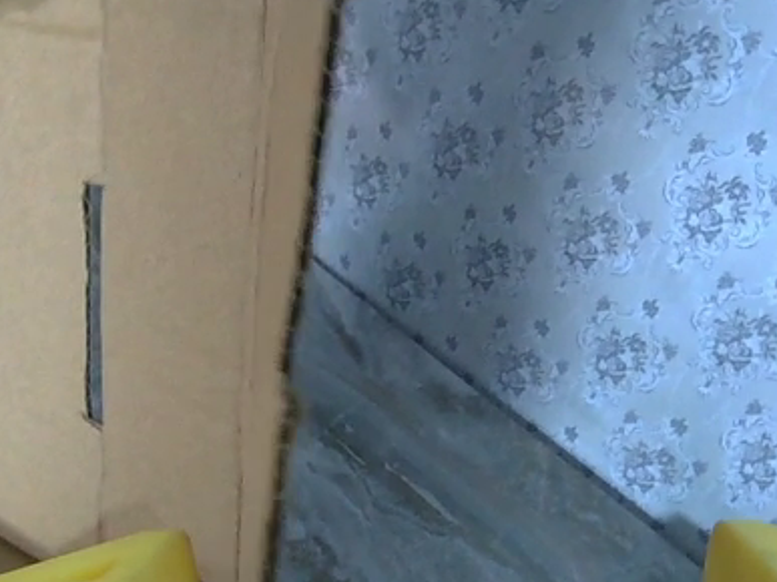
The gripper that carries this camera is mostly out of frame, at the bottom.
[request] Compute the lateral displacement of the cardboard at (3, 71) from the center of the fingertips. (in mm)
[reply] 98 mm to the left
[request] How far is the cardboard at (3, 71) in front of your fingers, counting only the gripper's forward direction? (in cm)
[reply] 10.5 cm
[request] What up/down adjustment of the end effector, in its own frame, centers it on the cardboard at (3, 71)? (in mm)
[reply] 38 mm up
